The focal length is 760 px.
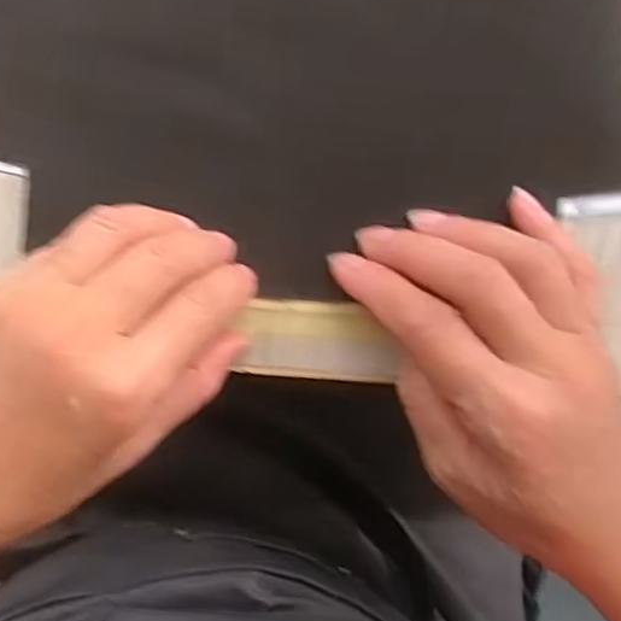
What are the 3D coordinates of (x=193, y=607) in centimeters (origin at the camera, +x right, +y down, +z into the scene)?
(-5.5, 13.6, 34.6)

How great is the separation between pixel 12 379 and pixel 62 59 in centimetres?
16.1

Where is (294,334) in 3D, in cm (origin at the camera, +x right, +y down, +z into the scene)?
(-0.8, 1.0, 31.4)

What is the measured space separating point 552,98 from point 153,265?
24.1 centimetres

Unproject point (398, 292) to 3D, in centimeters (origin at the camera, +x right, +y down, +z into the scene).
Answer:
(3.1, -0.7, 28.7)

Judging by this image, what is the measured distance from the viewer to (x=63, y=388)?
0.222m

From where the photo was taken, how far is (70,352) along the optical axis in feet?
0.730

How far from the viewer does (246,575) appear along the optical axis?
367 mm

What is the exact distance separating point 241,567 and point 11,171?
216 mm

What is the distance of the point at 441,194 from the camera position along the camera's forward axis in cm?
43.8

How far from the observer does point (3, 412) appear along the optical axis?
0.223m

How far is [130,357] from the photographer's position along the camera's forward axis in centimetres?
23.0

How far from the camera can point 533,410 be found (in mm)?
274

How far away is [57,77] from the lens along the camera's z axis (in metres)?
0.318

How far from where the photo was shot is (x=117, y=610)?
338mm

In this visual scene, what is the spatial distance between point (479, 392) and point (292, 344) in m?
0.078

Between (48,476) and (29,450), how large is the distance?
1.2 centimetres
